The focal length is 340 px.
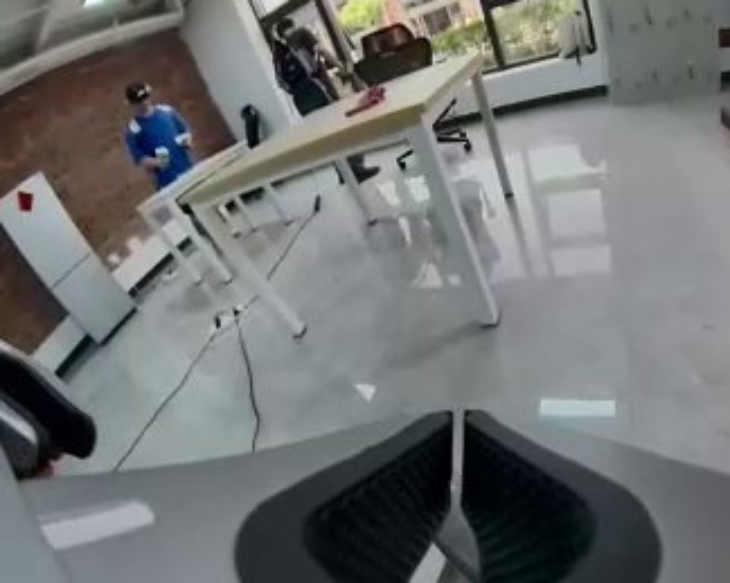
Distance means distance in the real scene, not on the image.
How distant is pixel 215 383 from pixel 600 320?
5.295ft

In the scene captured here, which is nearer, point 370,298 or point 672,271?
point 672,271

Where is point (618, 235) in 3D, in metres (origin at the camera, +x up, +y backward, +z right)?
(0.197, -1.026, 0.937)

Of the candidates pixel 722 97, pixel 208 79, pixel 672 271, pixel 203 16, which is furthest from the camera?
pixel 208 79

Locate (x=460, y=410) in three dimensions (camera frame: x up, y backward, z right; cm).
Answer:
(-33.6, -90.2, 25.1)

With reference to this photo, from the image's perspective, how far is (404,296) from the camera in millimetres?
1410

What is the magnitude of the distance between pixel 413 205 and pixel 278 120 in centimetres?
283.8

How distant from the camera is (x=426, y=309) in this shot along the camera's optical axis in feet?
4.208

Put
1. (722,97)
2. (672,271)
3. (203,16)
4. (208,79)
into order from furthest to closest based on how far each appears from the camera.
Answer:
(208,79), (203,16), (722,97), (672,271)

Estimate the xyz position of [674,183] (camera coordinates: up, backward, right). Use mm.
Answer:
(458, -1036, 1332)

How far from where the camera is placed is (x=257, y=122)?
396.9 centimetres

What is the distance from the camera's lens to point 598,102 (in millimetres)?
2075

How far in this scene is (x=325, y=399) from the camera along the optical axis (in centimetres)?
119.7

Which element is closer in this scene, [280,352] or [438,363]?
[438,363]

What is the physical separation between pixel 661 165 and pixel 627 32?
129.2cm

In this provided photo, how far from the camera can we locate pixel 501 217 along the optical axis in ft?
4.905

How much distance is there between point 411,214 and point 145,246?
3248 mm

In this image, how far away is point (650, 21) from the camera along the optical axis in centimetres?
133.2

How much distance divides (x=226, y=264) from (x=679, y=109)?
11.846 feet

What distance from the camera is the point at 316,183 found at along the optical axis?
353.2 centimetres

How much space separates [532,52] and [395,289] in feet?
9.087

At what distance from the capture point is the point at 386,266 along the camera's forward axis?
1.655m

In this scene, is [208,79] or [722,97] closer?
[722,97]
